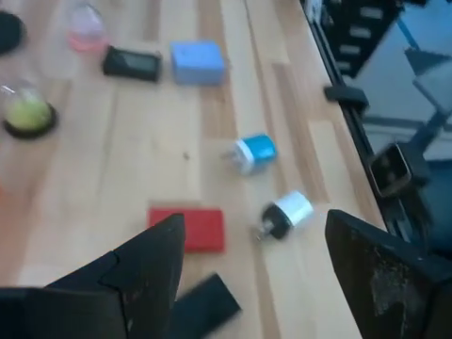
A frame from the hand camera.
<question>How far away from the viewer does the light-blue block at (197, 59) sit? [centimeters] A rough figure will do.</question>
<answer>35</answer>
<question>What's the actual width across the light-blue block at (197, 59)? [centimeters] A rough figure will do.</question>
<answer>6</answer>
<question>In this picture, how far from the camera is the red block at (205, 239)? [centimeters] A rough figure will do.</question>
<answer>25</answer>
